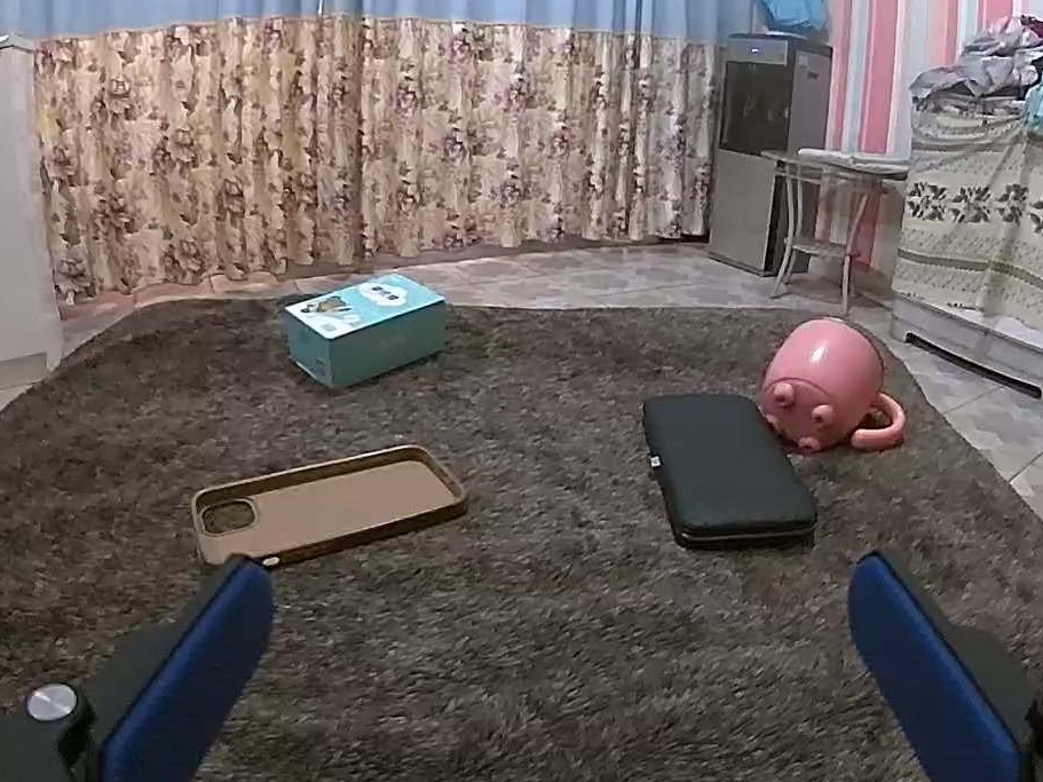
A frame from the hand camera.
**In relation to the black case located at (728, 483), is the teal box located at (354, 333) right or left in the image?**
Left

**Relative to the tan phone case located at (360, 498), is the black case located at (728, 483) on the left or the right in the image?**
Right

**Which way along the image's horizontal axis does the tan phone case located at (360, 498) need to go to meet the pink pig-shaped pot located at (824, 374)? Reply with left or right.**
Right

